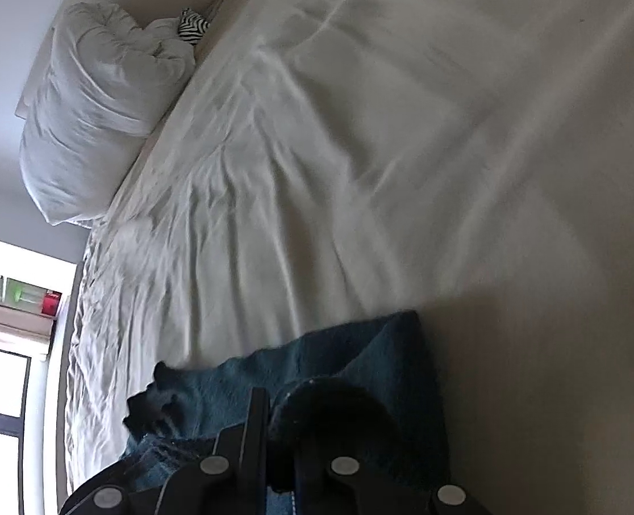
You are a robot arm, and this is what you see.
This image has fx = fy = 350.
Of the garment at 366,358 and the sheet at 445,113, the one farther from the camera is the sheet.
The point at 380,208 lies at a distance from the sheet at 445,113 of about 66 millimeters.
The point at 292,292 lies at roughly 214 millimeters from the camera.
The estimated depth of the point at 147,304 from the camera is 419 millimeters.
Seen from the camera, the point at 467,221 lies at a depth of 145 millimeters.
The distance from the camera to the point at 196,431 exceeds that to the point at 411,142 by 43 millimeters.
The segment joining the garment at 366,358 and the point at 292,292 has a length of 83 millimeters.
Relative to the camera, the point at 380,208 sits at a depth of 185 millimeters.
